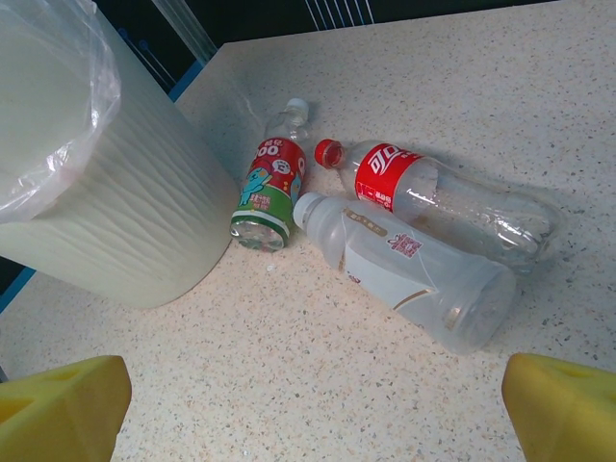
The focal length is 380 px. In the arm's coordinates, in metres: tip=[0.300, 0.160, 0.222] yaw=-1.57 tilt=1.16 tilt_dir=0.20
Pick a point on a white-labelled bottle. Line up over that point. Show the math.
White-labelled bottle: pixel (414, 274)
Going straight down, the gripper lands: below the picture
Error right in the picture: about 0.010 m
Error up in the picture: about 0.107 m
Picture right, in the arm's axes = (cos(yaw), sin(yaw)) = (cos(-1.57), sin(-1.57)) = (0.001, -1.000)
Picture up, in the arm's axes = (-sin(yaw), cos(yaw)) = (1.000, 0.001)
Move = error right * picture right + error up * picture up = 0.010 * (0.001, -1.000) + 0.107 * (1.000, 0.001) = (0.107, -0.010) m
Target = tip + move = (0.300, 0.160) + (0.107, -0.010) = (0.407, 0.150) m
Length of the move = sqrt(0.107^2 + (-0.010)^2) = 0.107 m
Lined up already (within 0.02 m)? 0.107 >= 0.02, so no
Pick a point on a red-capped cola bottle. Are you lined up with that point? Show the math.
Red-capped cola bottle: pixel (433, 192)
Going straight down, the gripper lands: below the picture
Error right in the picture: about 0.036 m
Error up in the picture: about 0.179 m
Picture right, in the arm's axes = (cos(yaw), sin(yaw)) = (cos(-1.57), sin(-1.57)) = (0.001, -1.000)
Picture up, in the arm's axes = (-sin(yaw), cos(yaw)) = (1.000, 0.001)
Move = error right * picture right + error up * picture up = 0.036 * (0.001, -1.000) + 0.179 * (1.000, 0.001) = (0.179, -0.036) m
Target = tip + move = (0.300, 0.160) + (0.179, -0.036) = (0.479, 0.124) m
Length of the move = sqrt(0.179^2 + (-0.036)^2) = 0.183 m
Lined up (within 0.02 m)? 0.183 >= 0.02, so no
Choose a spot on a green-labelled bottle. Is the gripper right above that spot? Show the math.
Green-labelled bottle: pixel (269, 192)
Going straight down, the gripper lands: below the picture
Error right in the picture: about -0.116 m
Error up in the picture: about 0.239 m
Picture right, in the arm's axes = (cos(yaw), sin(yaw)) = (cos(-1.57), sin(-1.57)) = (0.001, -1.000)
Picture up, in the arm's axes = (-sin(yaw), cos(yaw)) = (1.000, 0.001)
Move = error right * picture right + error up * picture up = -0.116 * (0.001, -1.000) + 0.239 * (1.000, 0.001) = (0.239, 0.116) m
Target = tip + move = (0.300, 0.160) + (0.239, 0.116) = (0.539, 0.276) m
Length of the move = sqrt(0.239^2 + 0.116^2) = 0.266 m
Lined up (within 0.02 m)? 0.266 >= 0.02, so no
